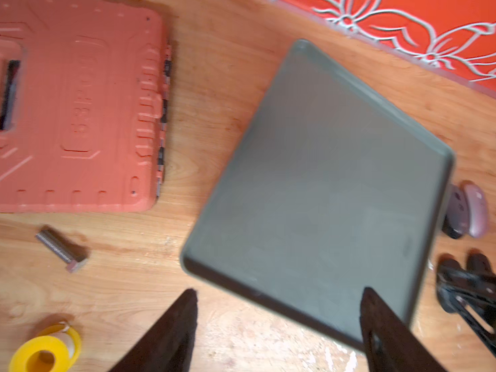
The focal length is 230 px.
Edge to edge, how wide is the cabinet?
(1) 20.3 cm
(2) 11.5 cm
(1)
What's the camera depth reading for the cabinet?
(1) 10.4 cm
(2) 68.8 cm
(3) 19.6 cm
(4) 36.7 cm
(3)
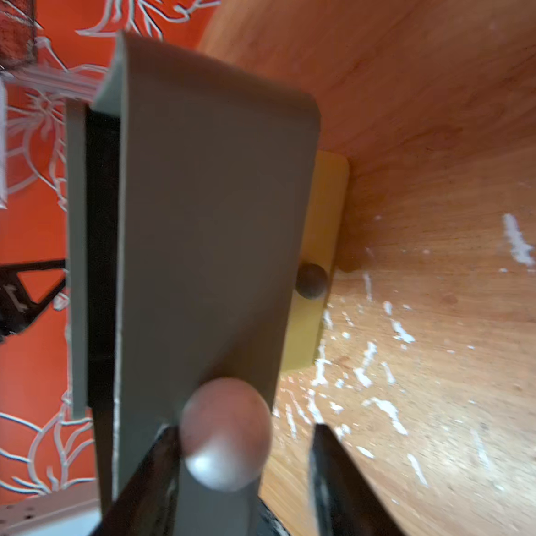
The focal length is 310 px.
Edge to edge, how wide is the round knob?
(1) 4.5 cm
(2) 2.7 cm
(3) 7.6 cm
(4) 12.9 cm
(2)
What's the camera depth reading for the round knob?
(1) 8.3 cm
(2) 14.3 cm
(3) 24.7 cm
(4) 42.6 cm
(1)
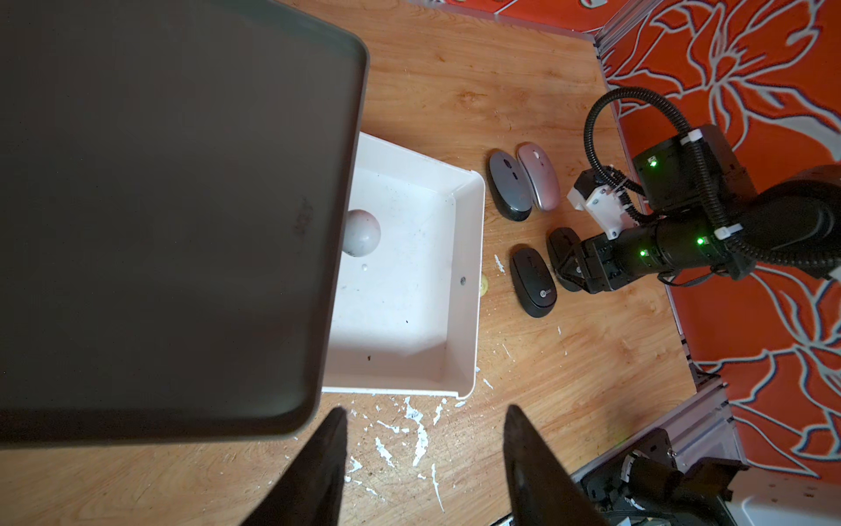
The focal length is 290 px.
What's the camera depth reading for the silver mouse at pixel (538,182)?
(1) 48.0 cm
(2) 69.3 cm
(1)
